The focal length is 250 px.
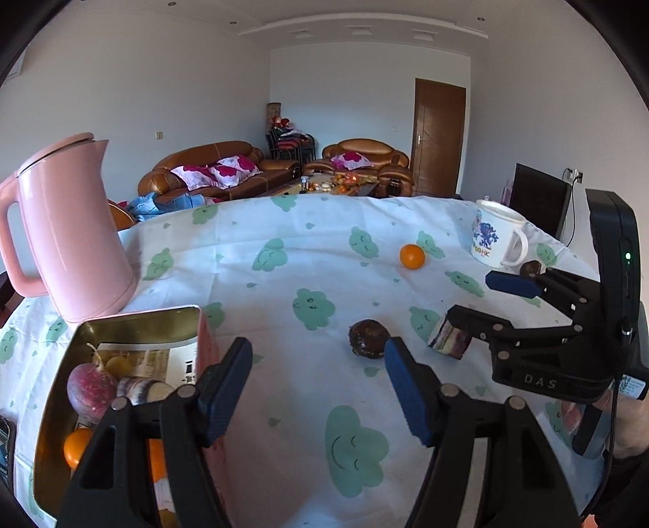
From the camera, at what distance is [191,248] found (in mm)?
339

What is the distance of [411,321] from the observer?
0.248 metres

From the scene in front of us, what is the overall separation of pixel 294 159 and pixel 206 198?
266.8 centimetres

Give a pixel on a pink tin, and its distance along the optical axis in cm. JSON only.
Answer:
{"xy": [138, 321], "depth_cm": 18.5}

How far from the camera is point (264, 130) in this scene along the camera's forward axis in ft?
12.656

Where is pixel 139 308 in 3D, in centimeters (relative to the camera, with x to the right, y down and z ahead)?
(-22.2, 3.8, 25.1)

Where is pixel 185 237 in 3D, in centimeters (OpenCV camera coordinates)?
(-20.3, -6.2, 34.2)

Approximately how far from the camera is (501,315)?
24.7 centimetres

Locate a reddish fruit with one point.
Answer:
[87,390]

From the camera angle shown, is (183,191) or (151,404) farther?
(183,191)

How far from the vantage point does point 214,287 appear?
0.950 ft

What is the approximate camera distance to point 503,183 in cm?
220.0

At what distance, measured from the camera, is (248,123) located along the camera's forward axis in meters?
3.403

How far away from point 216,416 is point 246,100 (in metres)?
4.424

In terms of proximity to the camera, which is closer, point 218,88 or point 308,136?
point 218,88

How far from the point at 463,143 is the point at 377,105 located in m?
1.602

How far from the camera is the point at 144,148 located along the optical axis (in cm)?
188.7

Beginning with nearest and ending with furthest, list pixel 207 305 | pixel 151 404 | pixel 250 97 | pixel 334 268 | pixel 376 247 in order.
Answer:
pixel 151 404, pixel 207 305, pixel 334 268, pixel 376 247, pixel 250 97

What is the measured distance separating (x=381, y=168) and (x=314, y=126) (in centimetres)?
158.2
